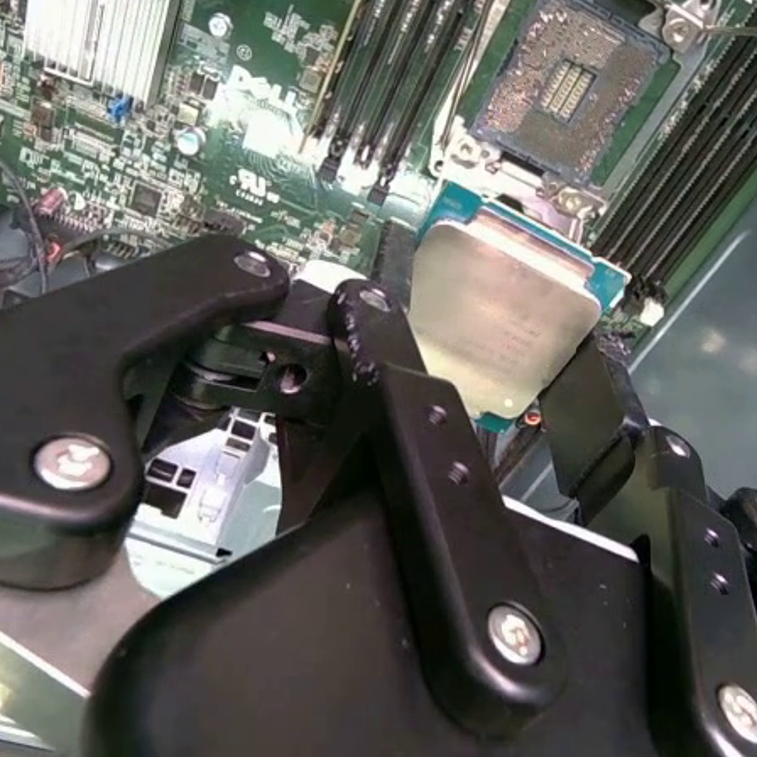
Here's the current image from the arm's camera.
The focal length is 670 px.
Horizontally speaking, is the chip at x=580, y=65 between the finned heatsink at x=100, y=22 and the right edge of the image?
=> yes
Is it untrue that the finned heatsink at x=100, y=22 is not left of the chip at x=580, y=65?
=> yes
